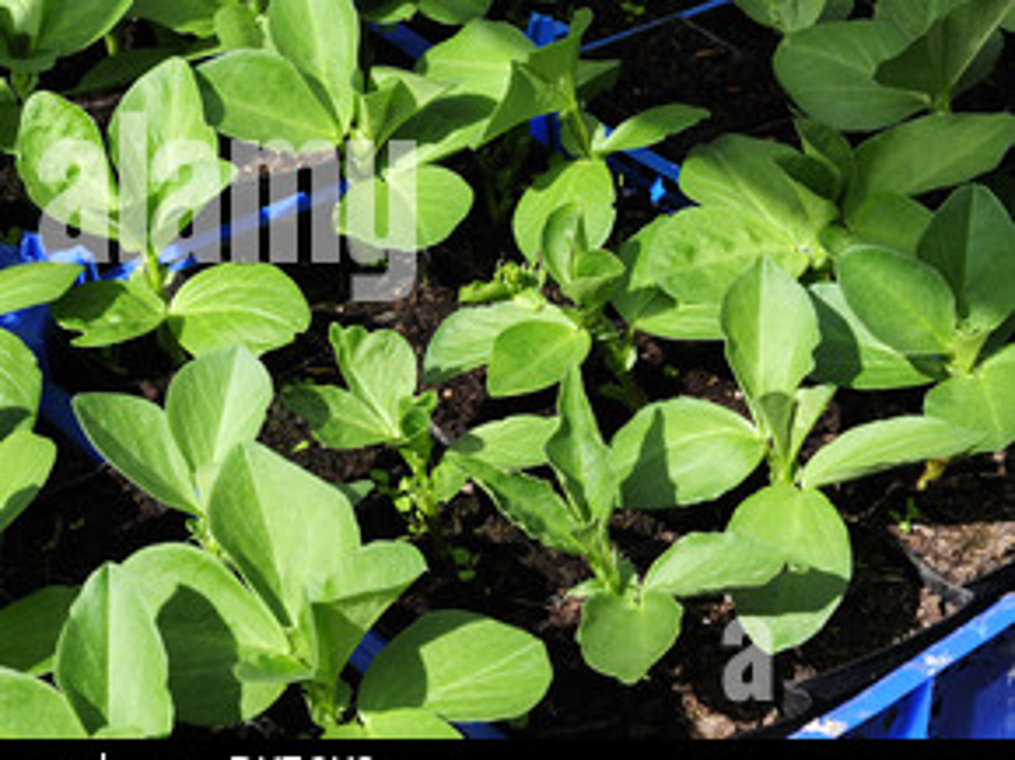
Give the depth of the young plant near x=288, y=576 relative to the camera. It's roughly 72.6 centimetres from the lens.
